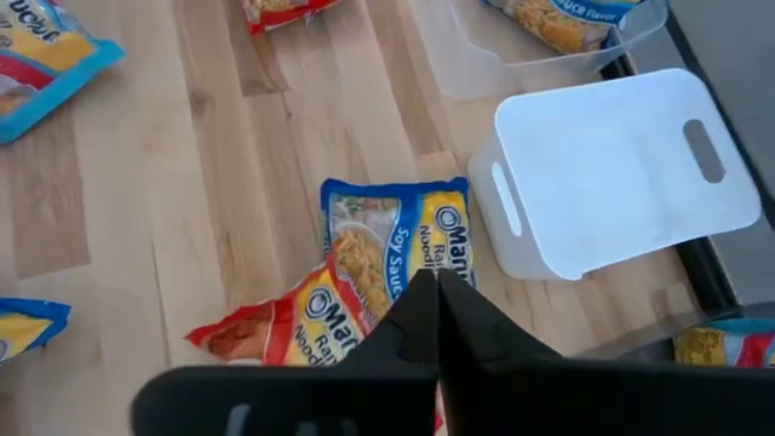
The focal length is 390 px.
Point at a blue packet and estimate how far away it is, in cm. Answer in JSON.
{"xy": [406, 247], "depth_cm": 29.4}
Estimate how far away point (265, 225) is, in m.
0.314
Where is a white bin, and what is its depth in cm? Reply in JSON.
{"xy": [618, 170], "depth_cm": 38.1}
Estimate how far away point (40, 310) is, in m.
0.244
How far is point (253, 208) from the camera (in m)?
0.316
